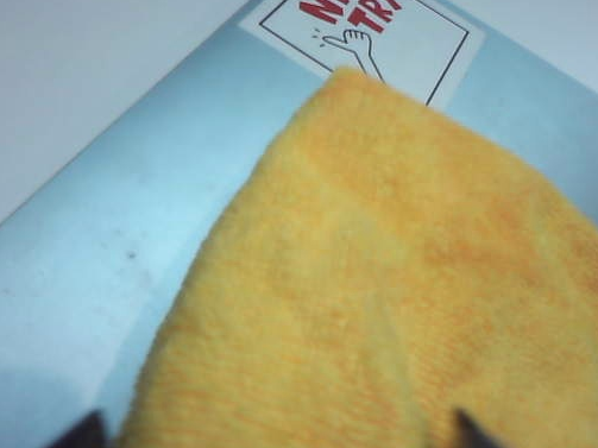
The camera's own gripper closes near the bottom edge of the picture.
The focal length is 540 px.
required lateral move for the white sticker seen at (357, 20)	Right
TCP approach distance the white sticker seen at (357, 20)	19 cm
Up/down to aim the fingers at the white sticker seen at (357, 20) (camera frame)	Up
